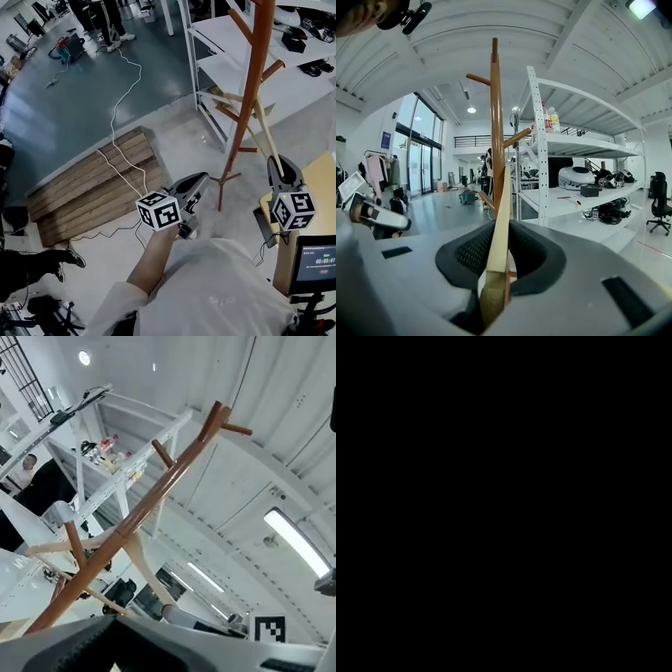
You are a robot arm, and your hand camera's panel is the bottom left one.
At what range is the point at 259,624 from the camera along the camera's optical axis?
191 millimetres

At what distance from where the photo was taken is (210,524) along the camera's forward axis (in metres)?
3.30

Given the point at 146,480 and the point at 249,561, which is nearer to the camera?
the point at 146,480

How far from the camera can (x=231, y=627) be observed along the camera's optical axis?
0.682ft

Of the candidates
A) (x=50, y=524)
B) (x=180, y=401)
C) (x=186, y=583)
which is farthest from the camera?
(x=186, y=583)

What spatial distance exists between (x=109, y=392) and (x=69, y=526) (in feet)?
3.51

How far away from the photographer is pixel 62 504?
1.14 metres

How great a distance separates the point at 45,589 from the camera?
0.88 m

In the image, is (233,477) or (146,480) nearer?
(146,480)

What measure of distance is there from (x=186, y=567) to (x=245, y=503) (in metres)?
3.07

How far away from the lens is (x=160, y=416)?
880mm

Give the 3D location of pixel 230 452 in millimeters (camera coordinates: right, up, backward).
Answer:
(728, 598, -1980)

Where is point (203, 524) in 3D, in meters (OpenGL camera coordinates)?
(0.707, -0.385, -3.378)

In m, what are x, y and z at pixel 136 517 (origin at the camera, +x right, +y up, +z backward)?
(-0.058, -0.025, -0.309)

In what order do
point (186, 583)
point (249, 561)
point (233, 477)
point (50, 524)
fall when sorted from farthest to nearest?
point (186, 583) > point (249, 561) > point (233, 477) > point (50, 524)

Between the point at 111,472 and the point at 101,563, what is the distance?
542 millimetres

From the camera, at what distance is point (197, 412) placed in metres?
1.82

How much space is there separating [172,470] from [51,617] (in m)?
0.39

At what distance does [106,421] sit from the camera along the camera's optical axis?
3.602 feet

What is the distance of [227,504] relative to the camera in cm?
263.1

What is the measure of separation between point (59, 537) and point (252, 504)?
7.746ft

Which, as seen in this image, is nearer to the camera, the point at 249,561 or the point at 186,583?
the point at 249,561

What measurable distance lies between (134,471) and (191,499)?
2.47 m
